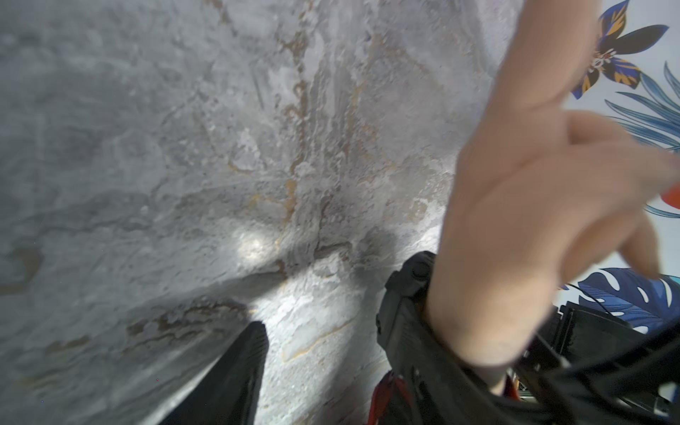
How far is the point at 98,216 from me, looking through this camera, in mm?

62 mm from the camera.

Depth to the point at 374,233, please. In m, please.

0.138 m or so.

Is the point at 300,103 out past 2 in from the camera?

Yes.

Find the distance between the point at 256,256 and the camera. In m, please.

Maybe 0.093 m.

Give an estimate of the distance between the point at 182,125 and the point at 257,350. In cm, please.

Around 7.4 cm.

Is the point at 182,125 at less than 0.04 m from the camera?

No.

